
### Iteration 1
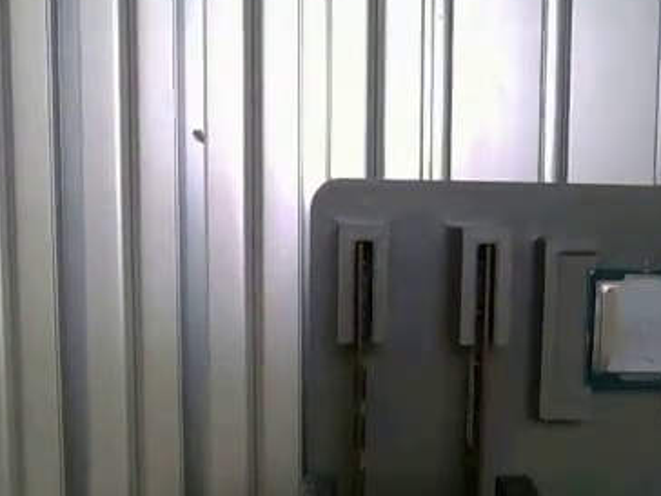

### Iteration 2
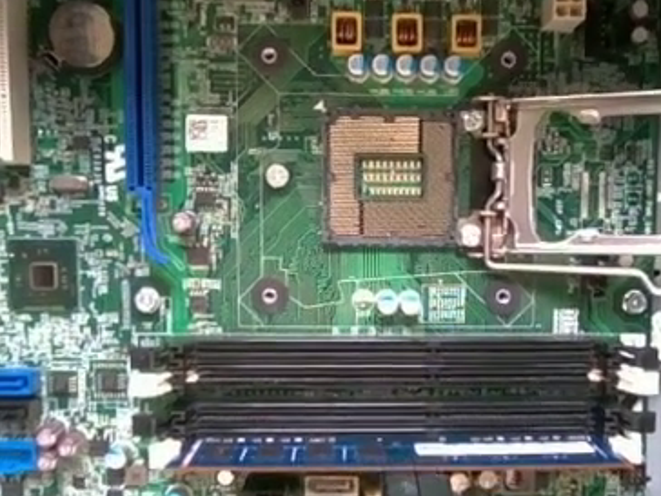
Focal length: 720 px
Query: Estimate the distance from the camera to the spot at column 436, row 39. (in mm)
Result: 228 millimeters.
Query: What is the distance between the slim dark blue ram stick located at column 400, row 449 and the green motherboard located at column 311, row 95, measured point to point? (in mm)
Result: 113 millimeters.
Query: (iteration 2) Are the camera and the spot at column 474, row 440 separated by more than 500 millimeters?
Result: No.
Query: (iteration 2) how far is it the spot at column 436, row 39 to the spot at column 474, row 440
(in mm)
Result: 126 millimeters.
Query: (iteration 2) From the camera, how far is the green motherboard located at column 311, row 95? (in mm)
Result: 229 millimeters.
